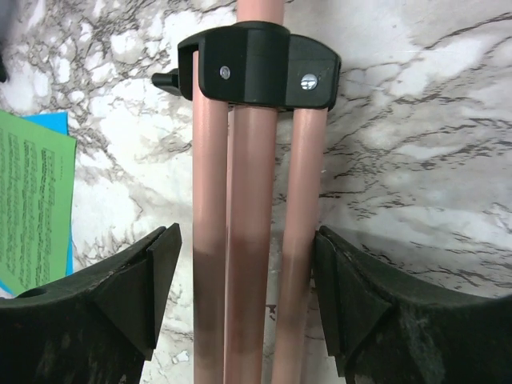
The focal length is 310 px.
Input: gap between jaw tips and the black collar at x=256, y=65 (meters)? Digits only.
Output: 0.076
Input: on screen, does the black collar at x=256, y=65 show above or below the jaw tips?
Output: above
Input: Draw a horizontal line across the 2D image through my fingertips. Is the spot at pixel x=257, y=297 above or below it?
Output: below
